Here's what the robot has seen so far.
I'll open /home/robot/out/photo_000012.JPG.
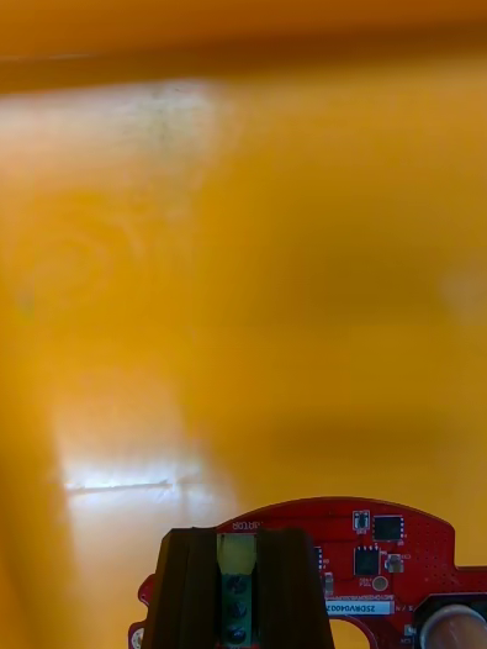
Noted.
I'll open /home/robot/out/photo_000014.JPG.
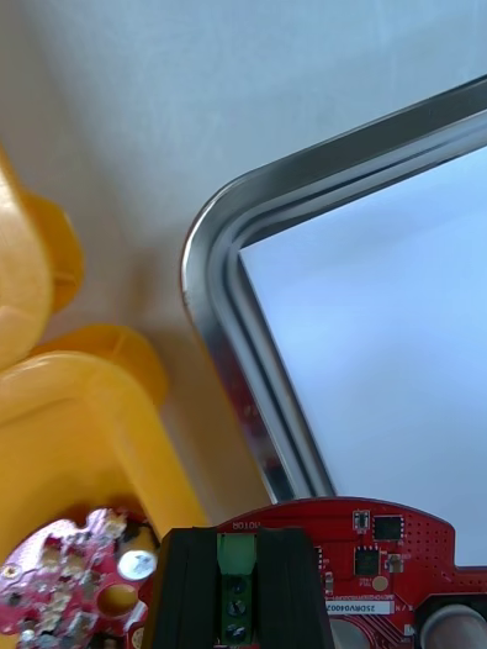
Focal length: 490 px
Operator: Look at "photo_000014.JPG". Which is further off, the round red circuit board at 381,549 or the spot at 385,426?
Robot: the spot at 385,426
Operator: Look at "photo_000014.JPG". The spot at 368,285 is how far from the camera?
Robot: roughly 20.9 cm
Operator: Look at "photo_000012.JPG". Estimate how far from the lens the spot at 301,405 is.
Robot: roughly 15.9 cm
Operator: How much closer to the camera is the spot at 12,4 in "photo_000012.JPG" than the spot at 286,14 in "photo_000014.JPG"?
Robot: 6.7 cm
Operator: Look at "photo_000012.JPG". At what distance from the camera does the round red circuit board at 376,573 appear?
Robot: roughly 11.9 cm
